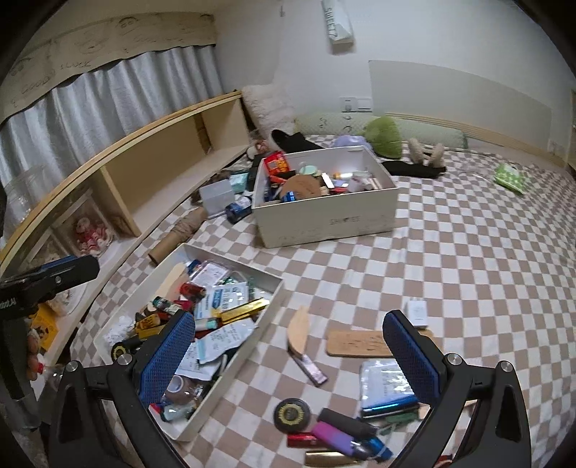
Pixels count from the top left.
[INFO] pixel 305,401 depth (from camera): 9.9 inches.
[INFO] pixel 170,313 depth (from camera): 13.3 inches.
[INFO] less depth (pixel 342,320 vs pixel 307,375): Pixel 307,375.
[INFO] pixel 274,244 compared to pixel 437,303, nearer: Pixel 437,303.
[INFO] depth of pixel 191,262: 18.8 inches.
